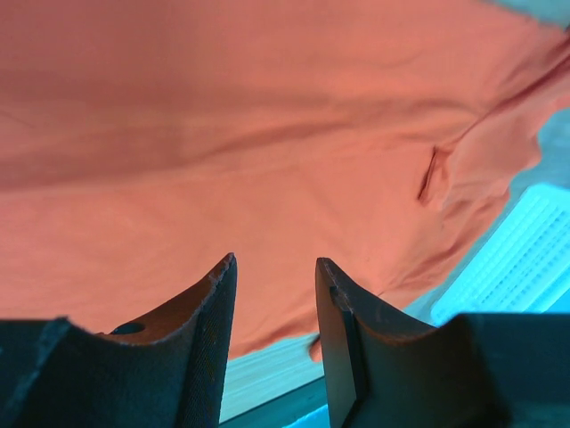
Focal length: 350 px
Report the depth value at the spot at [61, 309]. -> Approx. 20 cm.
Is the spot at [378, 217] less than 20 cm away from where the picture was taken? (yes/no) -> No.
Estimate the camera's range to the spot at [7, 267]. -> Approx. 16 cm.
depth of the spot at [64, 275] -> Approx. 18 cm.
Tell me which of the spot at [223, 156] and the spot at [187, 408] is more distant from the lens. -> The spot at [223, 156].
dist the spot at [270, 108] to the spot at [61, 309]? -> Approx. 16 cm.
